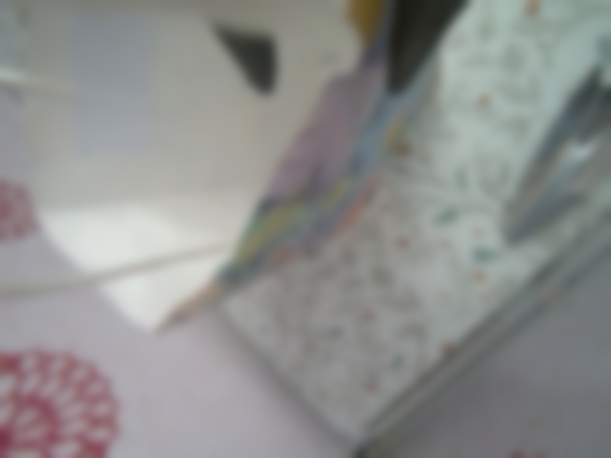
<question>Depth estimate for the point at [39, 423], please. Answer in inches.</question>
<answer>12.8 inches or so.</answer>
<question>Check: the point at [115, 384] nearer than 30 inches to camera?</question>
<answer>Yes</answer>
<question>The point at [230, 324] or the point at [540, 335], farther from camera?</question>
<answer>I think the point at [230, 324].</answer>
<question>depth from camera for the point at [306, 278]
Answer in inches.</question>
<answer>16.0 inches, roughly.</answer>
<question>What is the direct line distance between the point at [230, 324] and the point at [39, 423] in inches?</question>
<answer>About 9.5 inches.</answer>
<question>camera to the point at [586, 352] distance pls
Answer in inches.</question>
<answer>Roughly 9.9 inches from the viewpoint.</answer>
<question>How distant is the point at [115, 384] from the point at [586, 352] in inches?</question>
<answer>The distance is about 22.2 inches.</answer>
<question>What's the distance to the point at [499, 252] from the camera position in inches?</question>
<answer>I'd say 11.4 inches.</answer>
